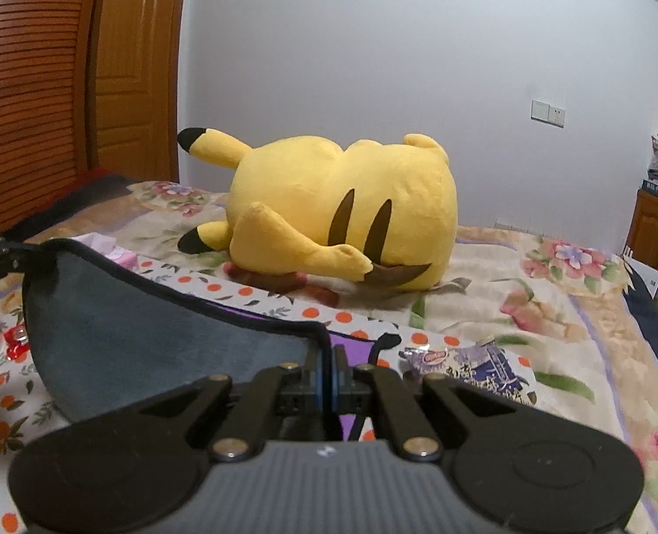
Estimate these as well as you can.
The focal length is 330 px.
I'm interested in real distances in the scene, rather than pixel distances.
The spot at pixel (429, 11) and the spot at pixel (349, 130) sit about 0.743 m from each other.
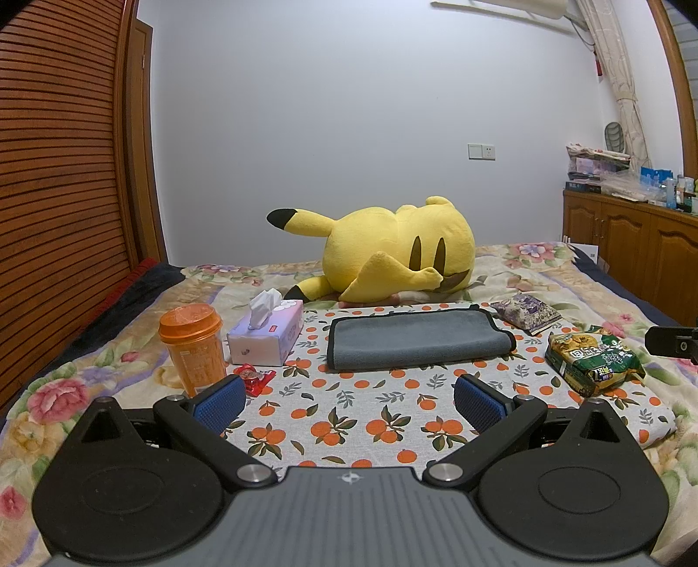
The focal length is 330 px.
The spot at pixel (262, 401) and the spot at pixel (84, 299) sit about 0.616 m from each other.
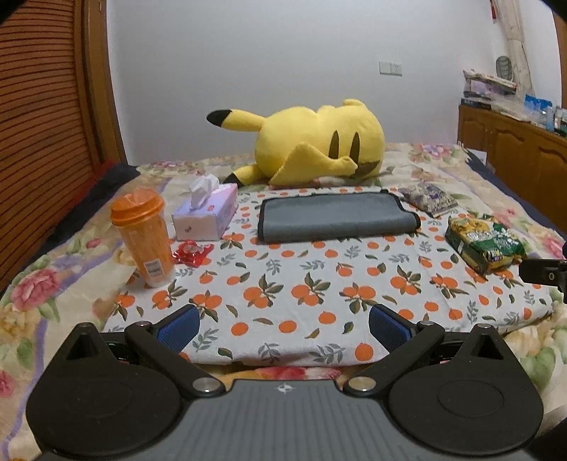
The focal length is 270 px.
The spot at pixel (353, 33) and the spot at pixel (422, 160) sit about 1.147 m from each other.
